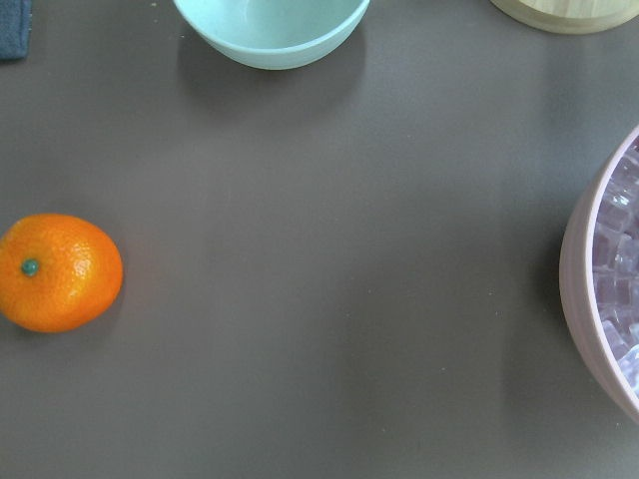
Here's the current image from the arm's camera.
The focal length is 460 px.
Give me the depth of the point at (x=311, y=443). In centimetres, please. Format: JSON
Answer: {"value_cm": 29}
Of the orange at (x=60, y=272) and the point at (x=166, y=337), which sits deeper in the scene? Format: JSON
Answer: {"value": "point at (x=166, y=337)"}
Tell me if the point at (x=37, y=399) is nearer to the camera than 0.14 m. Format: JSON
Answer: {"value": false}
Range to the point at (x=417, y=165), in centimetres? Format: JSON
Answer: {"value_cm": 32}
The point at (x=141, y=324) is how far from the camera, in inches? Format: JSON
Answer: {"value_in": 12}
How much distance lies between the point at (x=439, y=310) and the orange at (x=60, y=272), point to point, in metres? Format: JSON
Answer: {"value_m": 0.23}
